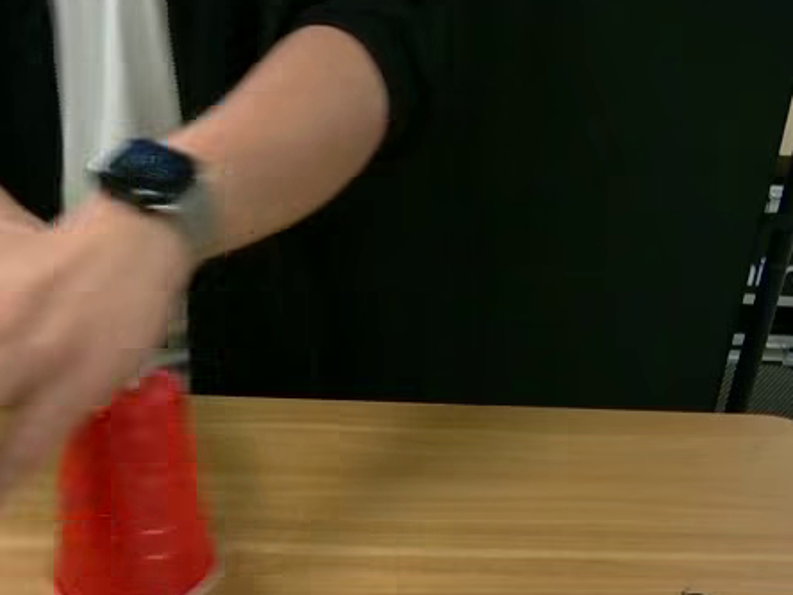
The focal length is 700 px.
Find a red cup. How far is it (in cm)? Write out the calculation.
Position in the image: (138, 556)
Edge pixels: (62, 511), (196, 485)
Apparent size = √((196 - 62)² + (511 - 485)²) = 136 px
Actual size ≈ 7.1 cm
Distance from the camera = focal length · actual size / apparent size = 700 · 7.1 / 136 = 36.5 cm
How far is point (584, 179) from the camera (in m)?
0.867
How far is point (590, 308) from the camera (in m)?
0.942
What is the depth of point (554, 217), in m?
0.882
